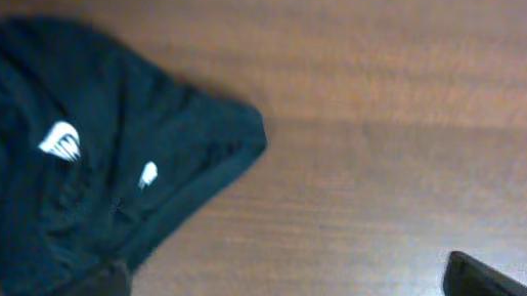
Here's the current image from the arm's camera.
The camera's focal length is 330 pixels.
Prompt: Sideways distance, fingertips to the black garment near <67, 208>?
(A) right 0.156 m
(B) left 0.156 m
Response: B

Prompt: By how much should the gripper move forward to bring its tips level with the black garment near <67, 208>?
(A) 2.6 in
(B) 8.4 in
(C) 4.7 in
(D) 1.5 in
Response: C

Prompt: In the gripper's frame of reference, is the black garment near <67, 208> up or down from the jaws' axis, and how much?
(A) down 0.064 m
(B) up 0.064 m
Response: A

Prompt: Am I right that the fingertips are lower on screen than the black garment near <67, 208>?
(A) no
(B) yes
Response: B

